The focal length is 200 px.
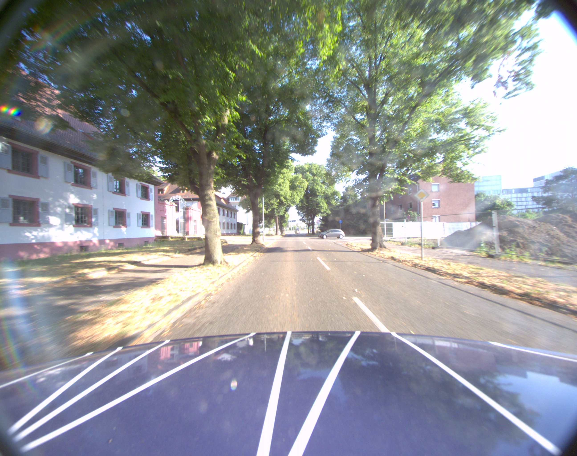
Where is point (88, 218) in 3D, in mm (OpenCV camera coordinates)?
(-15299, -921, 15395)

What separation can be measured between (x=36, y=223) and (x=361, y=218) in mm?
39901

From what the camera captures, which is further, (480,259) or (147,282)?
(480,259)

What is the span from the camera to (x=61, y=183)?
1363 centimetres

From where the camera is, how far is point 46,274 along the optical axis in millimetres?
6972

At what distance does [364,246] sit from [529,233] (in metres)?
10.5

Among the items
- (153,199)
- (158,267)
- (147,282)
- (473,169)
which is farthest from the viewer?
(153,199)

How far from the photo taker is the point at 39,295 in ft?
16.5

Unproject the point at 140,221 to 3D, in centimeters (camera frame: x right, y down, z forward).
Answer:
(-1511, -86, 2053)

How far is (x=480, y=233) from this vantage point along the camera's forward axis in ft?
50.4

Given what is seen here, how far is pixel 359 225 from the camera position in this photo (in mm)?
39265

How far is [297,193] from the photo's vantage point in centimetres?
4283

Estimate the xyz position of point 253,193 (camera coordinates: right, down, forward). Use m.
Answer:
(-3.14, -3.20, 17.47)

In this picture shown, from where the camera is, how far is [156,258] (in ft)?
33.8

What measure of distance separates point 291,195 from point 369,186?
98.8ft

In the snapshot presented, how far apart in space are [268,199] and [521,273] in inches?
1265

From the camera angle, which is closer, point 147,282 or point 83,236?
point 147,282

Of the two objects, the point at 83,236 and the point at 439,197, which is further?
the point at 439,197

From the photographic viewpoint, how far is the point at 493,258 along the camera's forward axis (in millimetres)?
8543

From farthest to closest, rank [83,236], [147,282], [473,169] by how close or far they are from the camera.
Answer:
[83,236]
[473,169]
[147,282]

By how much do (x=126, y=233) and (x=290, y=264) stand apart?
18053 millimetres

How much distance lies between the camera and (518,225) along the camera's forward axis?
14.4 m

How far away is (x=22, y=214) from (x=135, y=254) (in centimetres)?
669
